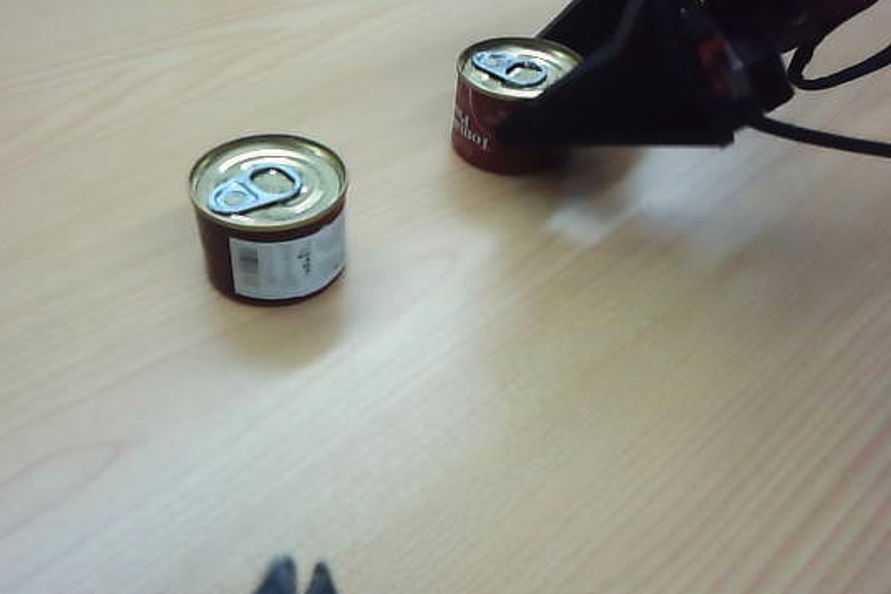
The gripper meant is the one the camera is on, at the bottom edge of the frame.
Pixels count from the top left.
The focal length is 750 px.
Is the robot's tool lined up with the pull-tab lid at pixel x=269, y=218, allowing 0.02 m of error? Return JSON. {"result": false}
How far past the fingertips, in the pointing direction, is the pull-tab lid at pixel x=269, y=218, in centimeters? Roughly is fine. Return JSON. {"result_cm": 16}
